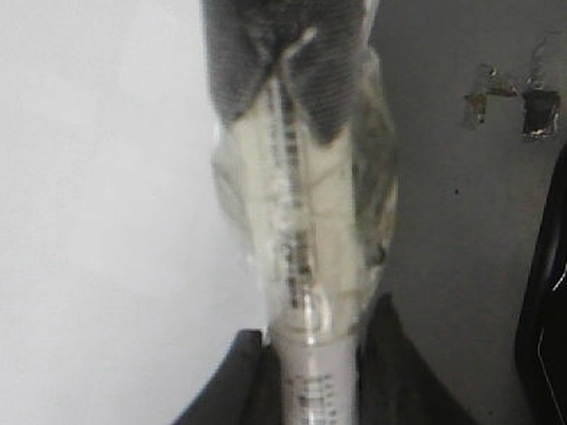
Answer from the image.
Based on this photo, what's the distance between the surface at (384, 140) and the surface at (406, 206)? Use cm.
Roughly 95.3 centimeters in a straight line.
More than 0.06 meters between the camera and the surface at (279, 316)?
yes
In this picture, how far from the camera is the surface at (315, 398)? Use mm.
Its depth is about 115 millimeters.
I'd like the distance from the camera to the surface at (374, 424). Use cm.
The camera is 11.1 centimeters from the surface at (374, 424).
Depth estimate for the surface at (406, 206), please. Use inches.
Its depth is about 41.4 inches.
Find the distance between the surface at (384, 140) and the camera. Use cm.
That's 11.3 centimeters.
